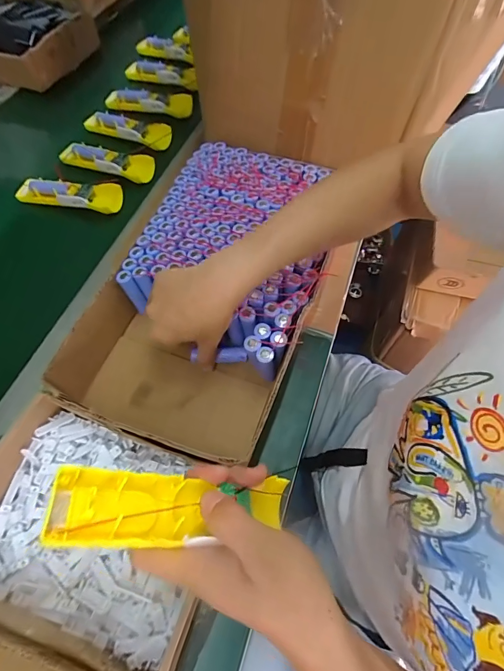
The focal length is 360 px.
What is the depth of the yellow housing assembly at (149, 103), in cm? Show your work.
Endpoints: (106, 98), (193, 107)
True span ≈ 15.9 cm
Span in the image = √((193 - 106)² + (107 - 98)²) = 87 px
Depth = focal length × true span / span in the image = 360 × 15.9 / 87 = 65.8 cm
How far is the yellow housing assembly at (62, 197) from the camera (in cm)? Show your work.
Endpoints: (15, 194), (123, 200)
True span ≈ 16.5 cm
Span in the image = √((123 - 15)² + (200 - 194)²) = 108 px
Depth = focal length × true span / span in the image = 360 × 16.5 / 108 = 55.0 cm
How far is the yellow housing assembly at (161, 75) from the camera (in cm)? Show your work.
Endpoints: (125, 69), (196, 81)
True span ≈ 13.7 cm
Span in the image = √((196 - 125)² + (81 - 69)²) = 72 px
Depth = focal length × true span / span in the image = 360 × 13.7 / 72 = 68.5 cm
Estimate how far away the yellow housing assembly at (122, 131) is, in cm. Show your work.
Endpoints: (84, 121), (171, 139)
True span ≈ 15.4 cm
Span in the image = √((171 - 84)² + (139 - 121)²) = 89 px
Depth = focal length × true span / span in the image = 360 × 15.4 / 89 = 62.3 cm
